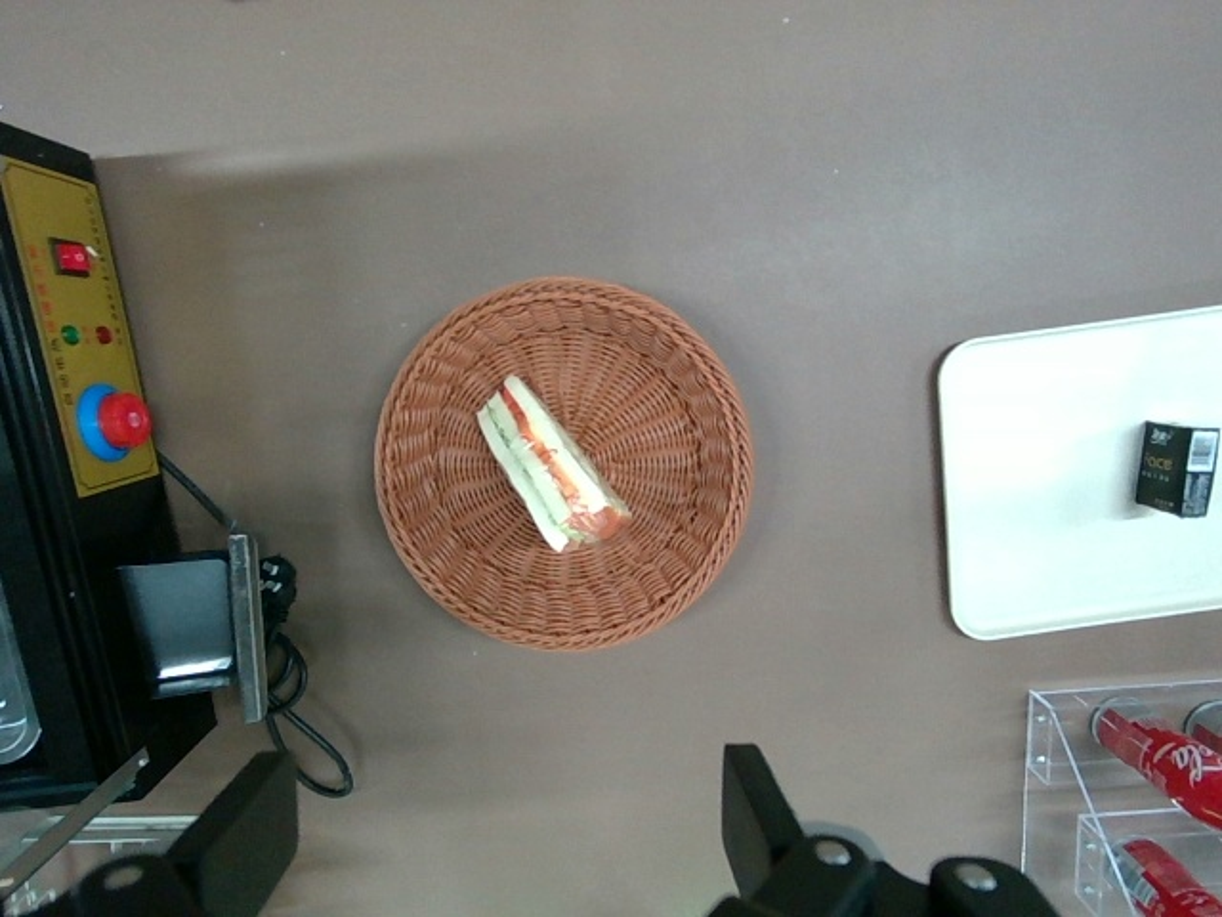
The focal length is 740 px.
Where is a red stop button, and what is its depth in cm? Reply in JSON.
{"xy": [125, 421], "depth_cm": 55.8}
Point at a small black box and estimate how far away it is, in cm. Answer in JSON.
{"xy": [1177, 469], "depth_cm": 59.1}
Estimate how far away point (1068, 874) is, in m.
0.699
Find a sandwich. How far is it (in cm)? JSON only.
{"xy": [550, 465], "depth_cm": 53.1}
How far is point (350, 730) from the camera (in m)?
0.668
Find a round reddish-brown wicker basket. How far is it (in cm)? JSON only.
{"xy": [430, 537], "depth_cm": 60.5}
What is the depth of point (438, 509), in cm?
61.5
